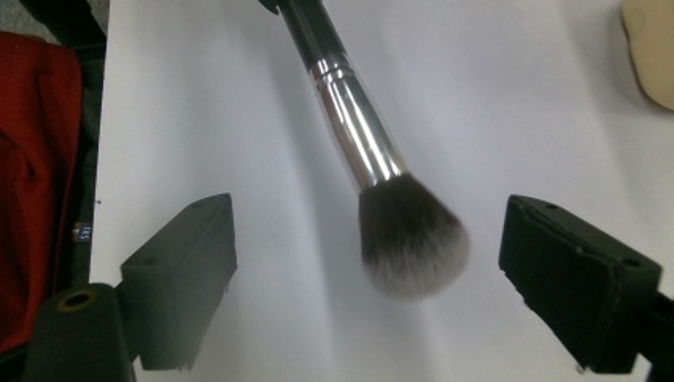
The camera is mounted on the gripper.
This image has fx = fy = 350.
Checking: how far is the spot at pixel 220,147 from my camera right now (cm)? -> 17.9cm
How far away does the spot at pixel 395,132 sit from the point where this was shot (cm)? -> 18.2cm
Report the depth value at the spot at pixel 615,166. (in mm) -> 178mm
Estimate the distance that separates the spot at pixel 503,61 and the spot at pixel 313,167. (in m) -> 0.122m
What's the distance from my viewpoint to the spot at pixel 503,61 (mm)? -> 192mm
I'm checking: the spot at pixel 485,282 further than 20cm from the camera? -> nope
